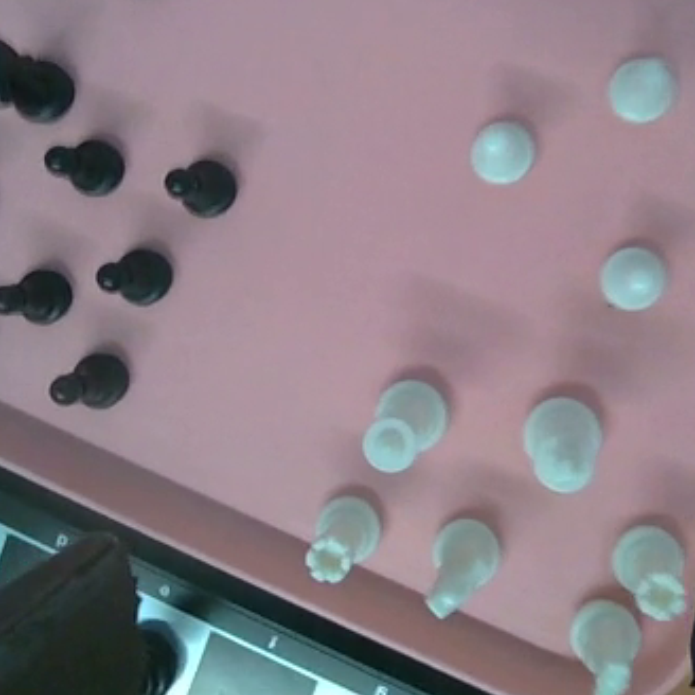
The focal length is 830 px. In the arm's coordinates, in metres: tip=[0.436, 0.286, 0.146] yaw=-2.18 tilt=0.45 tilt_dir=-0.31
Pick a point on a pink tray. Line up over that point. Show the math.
Pink tray: pixel (284, 43)
Where the gripper would land: (494, 416)
Offset right in the picture: about -0.057 m
Offset up in the picture: about 0.099 m
Picture right, in the arm's axes = (cos(yaw), sin(yaw)) = (cos(-2.18), sin(-2.18)) = (-0.572, -0.820)
Picture up, in the arm's axes = (-sin(yaw), cos(yaw)) = (0.820, -0.572)
Move = offset right * picture right + offset up * picture up = -0.057 * (-0.572, -0.820) + 0.099 * (0.820, -0.572) = (0.114, -0.010) m
New position = tip + move = (0.436, 0.286) + (0.114, -0.010) = (0.550, 0.276) m
Distance to move = sqrt(0.114^2 + (-0.010)^2) = 0.114 m
Already lined up (within 0.02 m)? 0.114 >= 0.02, so no
